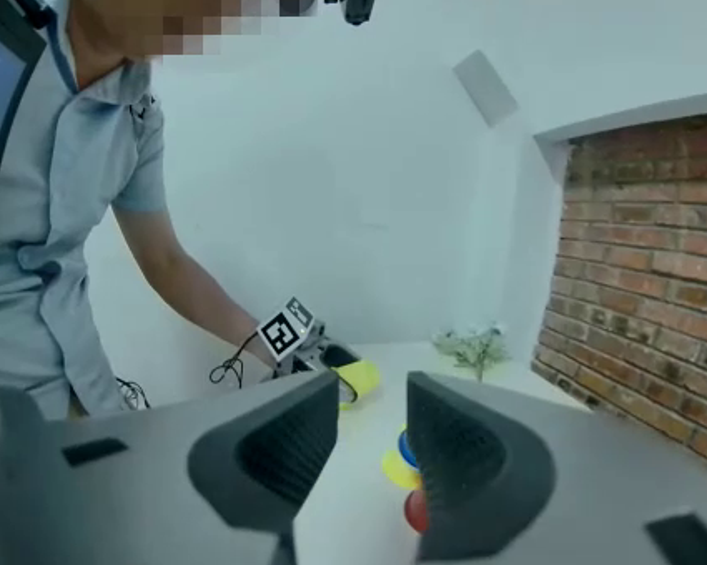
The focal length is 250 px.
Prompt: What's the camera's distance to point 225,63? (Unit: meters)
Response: 0.487 meters.

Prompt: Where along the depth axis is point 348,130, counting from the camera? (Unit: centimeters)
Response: 61.0 centimeters.

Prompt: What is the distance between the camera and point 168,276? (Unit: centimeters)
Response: 34.7 centimeters.

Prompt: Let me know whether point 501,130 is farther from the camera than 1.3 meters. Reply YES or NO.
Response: NO.

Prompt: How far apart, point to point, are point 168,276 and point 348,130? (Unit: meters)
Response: 0.560 meters.

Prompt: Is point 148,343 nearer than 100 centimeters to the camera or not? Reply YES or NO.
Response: YES.

